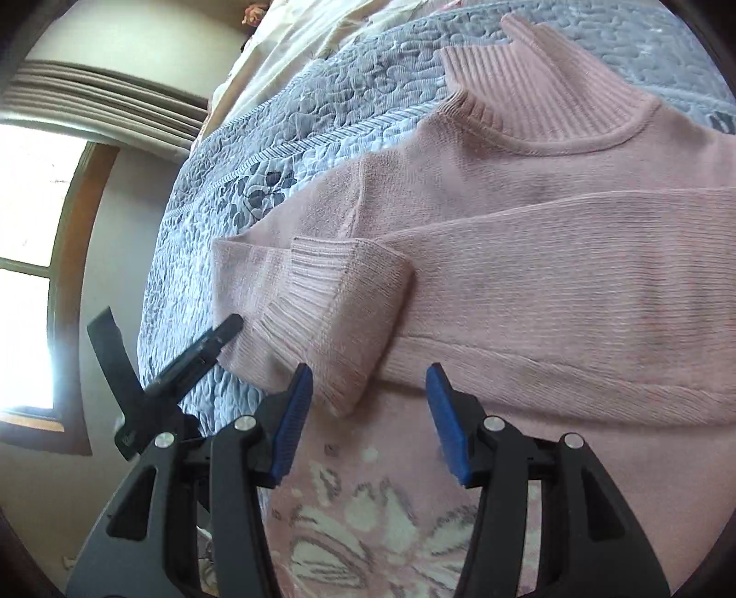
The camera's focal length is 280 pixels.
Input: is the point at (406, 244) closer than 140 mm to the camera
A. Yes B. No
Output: B
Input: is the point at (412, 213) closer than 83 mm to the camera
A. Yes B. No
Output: B
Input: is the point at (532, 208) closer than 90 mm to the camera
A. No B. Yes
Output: A
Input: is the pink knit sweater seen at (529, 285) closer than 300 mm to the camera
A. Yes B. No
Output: A
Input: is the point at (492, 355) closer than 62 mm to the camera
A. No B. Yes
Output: A
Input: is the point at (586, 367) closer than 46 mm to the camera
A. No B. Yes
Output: A
